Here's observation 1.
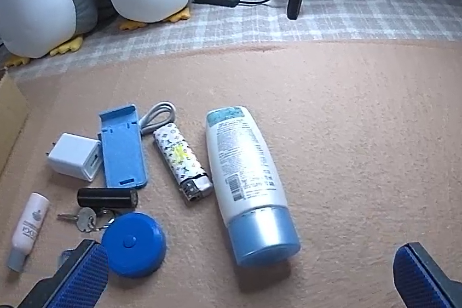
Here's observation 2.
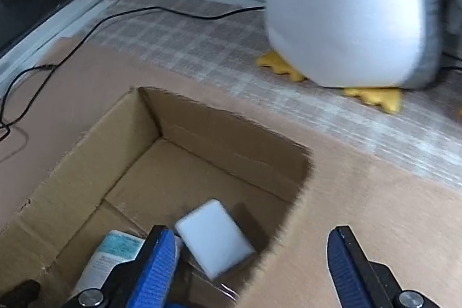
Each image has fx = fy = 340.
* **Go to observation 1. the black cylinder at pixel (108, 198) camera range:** 0.25 meters.
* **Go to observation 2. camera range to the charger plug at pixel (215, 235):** 0.21 meters.
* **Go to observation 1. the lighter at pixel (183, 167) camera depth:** 0.27 meters.
